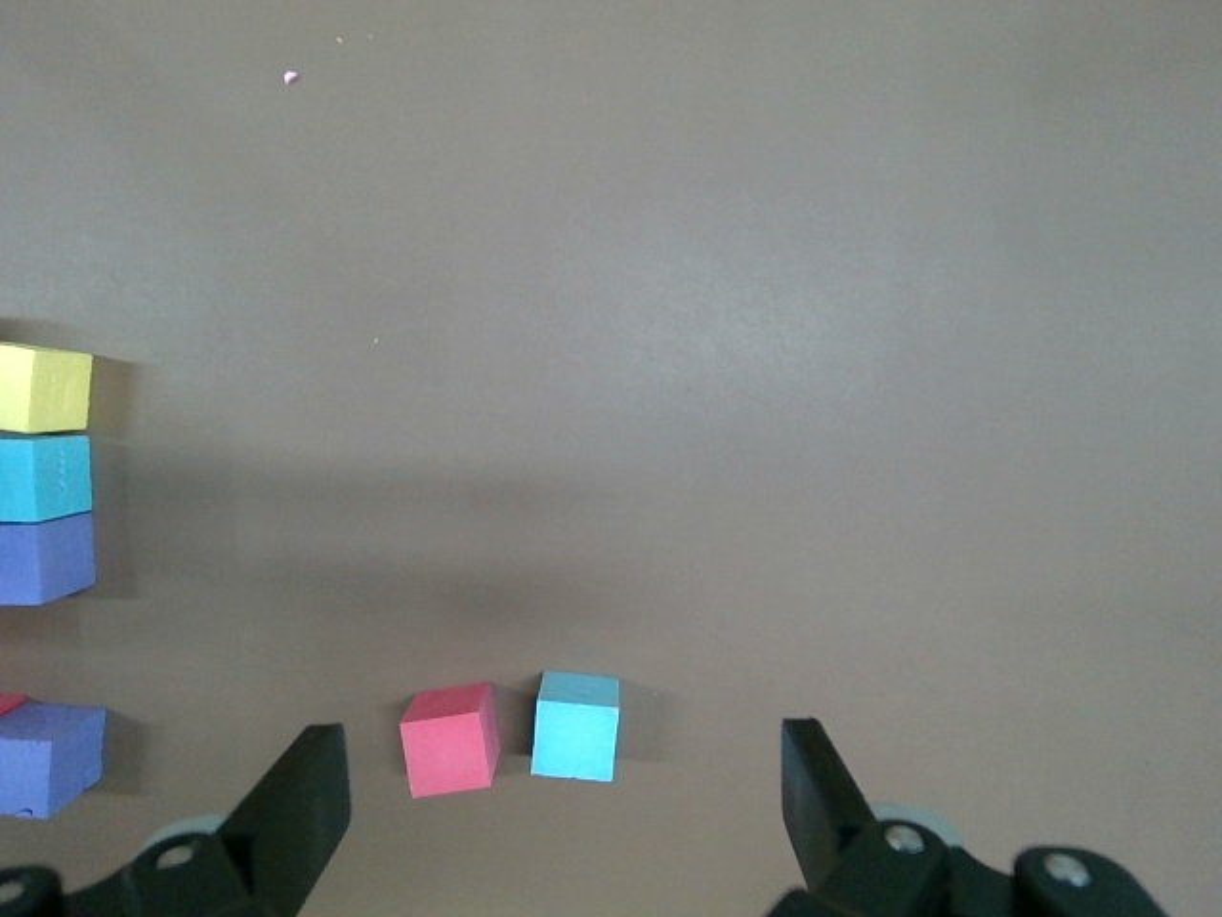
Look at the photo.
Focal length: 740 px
### How wide is the light blue block @ (579, 705) where the fingers would close on it? Tell me briefly.
The light blue block @ (579, 705) measures 61 millimeters across.

